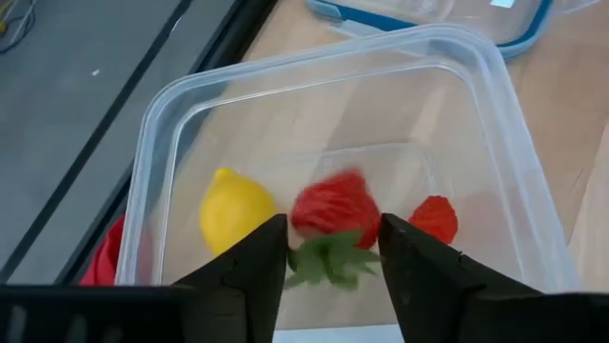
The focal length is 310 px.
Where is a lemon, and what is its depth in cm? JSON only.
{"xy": [233, 207], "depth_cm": 15.7}
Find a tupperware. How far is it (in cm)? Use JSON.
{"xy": [495, 124], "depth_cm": 11.6}
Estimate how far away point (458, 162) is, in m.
0.179
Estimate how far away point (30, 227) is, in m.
1.344
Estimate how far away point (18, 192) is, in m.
1.445
